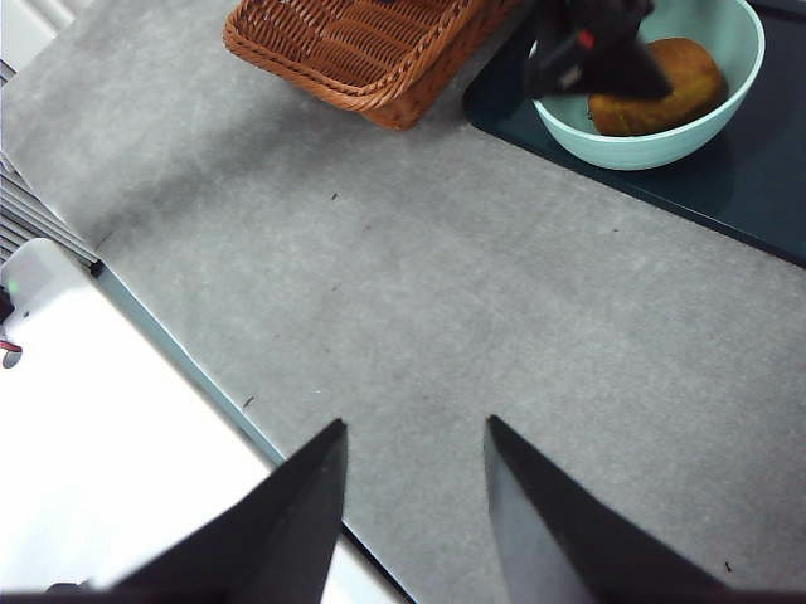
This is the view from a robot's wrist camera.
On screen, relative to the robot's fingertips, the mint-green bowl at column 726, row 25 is higher.
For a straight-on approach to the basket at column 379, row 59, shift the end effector 2.6 cm left and 8.7 cm up.
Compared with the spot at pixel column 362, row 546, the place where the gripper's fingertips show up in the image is higher.
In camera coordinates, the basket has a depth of 45.1 cm.
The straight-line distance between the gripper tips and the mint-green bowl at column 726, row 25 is 31.4 cm.
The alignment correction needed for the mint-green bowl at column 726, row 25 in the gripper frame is 17.2 cm right and 10.0 cm up.
